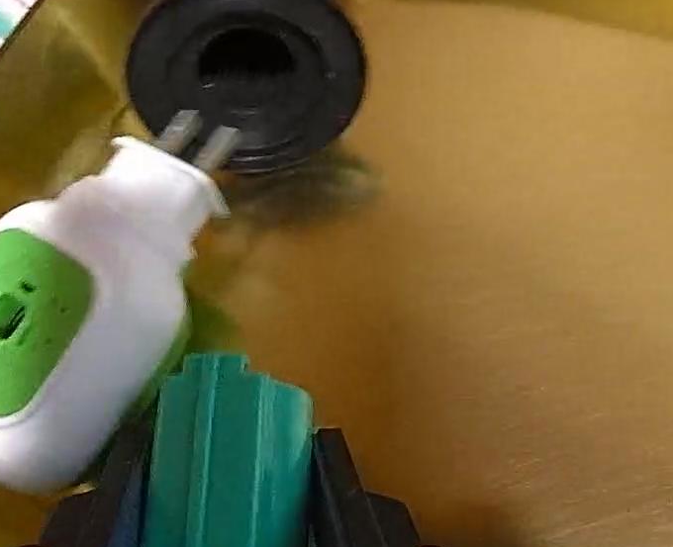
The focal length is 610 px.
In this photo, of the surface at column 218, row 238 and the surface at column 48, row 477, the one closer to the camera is the surface at column 48, row 477.
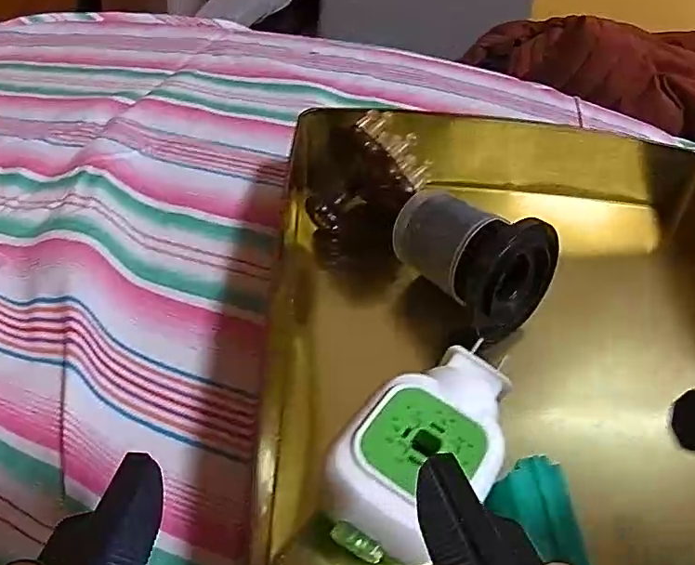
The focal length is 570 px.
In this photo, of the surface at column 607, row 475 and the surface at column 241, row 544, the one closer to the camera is the surface at column 241, row 544.
